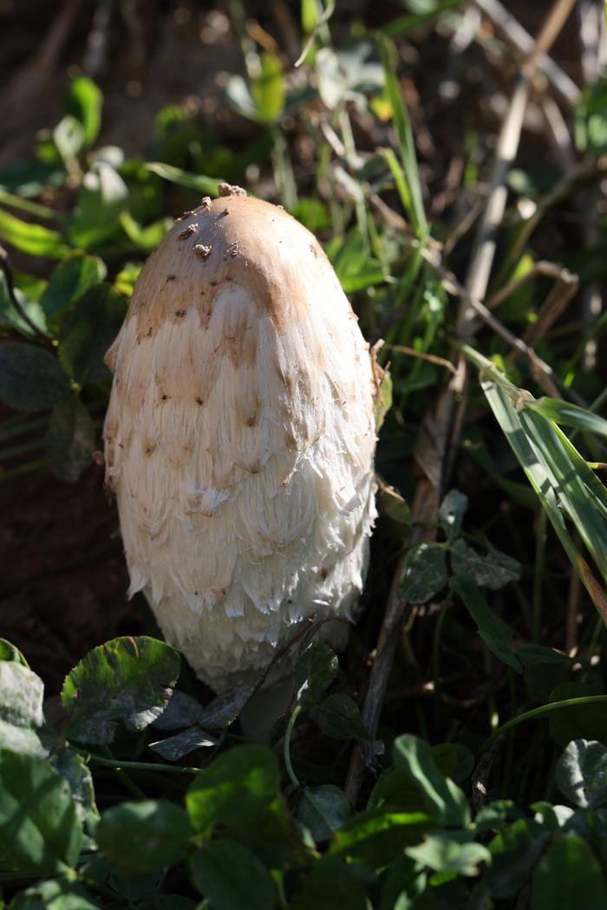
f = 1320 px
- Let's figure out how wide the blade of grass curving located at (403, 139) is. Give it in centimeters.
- ~0.3cm
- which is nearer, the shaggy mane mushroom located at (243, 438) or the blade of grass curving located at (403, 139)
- The shaggy mane mushroom
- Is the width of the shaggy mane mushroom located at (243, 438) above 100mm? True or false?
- False
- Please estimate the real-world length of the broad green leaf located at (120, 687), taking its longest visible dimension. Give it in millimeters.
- ~23mm
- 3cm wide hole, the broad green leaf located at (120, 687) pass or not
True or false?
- True
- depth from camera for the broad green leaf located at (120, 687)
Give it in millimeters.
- ~231mm
